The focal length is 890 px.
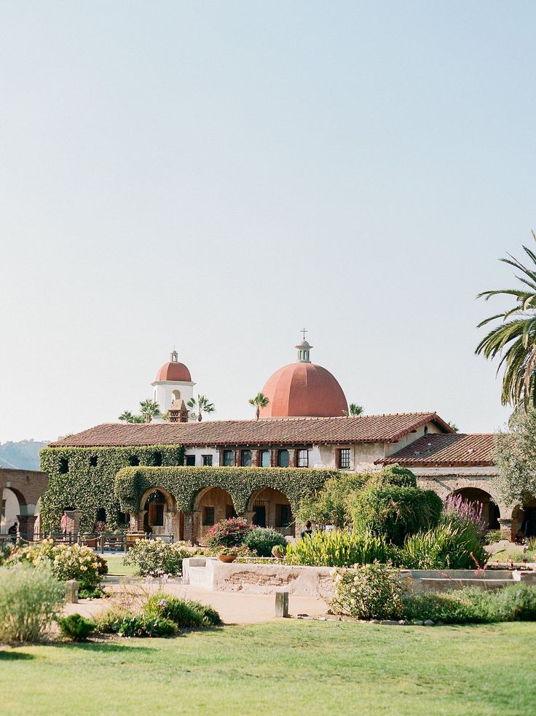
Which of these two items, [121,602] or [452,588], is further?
[452,588]

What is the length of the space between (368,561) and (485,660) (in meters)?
8.33

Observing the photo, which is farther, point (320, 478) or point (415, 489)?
point (320, 478)

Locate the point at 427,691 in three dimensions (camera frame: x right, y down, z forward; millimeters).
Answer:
(1887, 3938, 10469)

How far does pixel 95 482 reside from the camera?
5469 cm

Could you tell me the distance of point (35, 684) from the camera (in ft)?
32.7

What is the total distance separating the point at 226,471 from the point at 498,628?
35.4 meters

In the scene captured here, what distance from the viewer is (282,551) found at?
2430cm

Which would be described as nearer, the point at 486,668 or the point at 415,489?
the point at 486,668

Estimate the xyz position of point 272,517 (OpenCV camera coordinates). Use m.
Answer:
(0.28, 9.43, 52.41)

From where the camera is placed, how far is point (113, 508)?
178ft

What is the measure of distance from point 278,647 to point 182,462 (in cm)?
4081

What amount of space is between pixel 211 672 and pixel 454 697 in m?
3.03

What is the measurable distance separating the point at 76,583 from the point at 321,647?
22.7ft

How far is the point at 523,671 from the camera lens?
37.8ft

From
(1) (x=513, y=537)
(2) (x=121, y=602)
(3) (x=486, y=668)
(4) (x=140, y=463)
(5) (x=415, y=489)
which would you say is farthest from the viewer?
(4) (x=140, y=463)

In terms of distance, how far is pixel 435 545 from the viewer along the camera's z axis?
68.9 feet

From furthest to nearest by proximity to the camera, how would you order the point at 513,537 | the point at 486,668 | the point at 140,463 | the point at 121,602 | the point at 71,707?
the point at 140,463 > the point at 513,537 > the point at 121,602 > the point at 486,668 > the point at 71,707

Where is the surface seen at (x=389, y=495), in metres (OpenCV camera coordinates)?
(3.08, 3.49, 22.50)

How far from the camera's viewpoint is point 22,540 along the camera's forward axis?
3166cm

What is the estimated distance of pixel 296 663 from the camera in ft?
39.3

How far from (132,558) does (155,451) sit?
1091 inches

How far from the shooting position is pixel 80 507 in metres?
55.2
